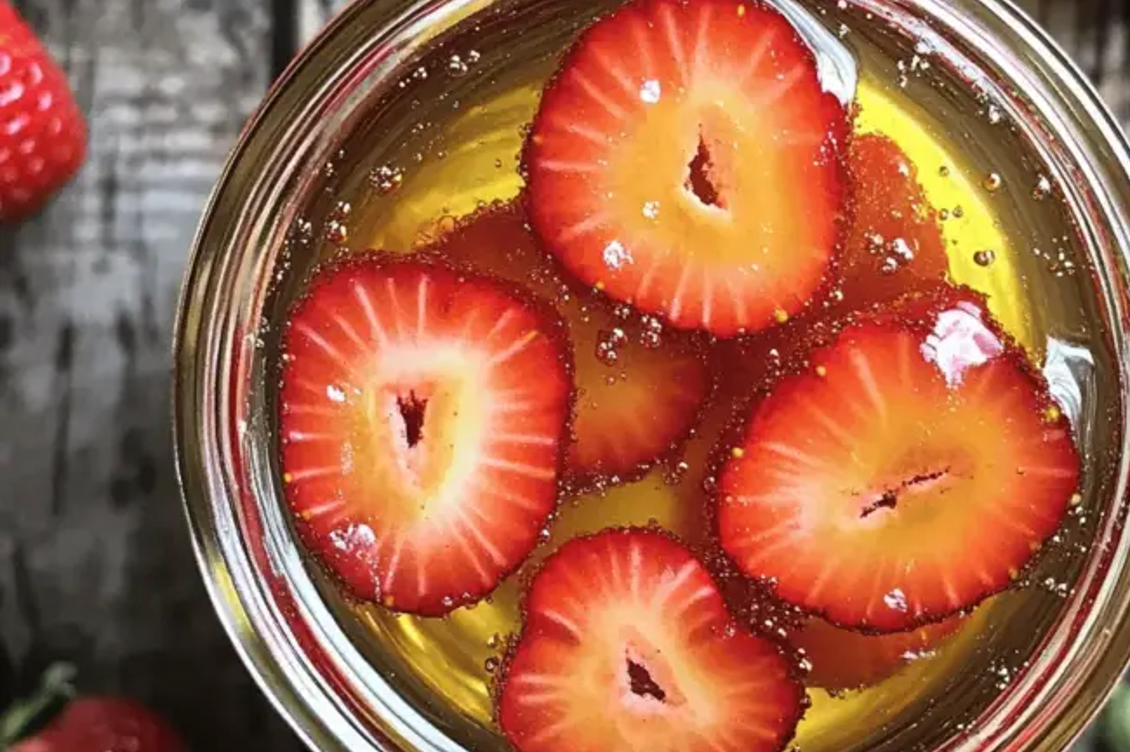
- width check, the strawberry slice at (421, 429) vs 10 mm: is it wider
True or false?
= True
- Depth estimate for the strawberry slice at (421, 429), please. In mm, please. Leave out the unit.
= 226
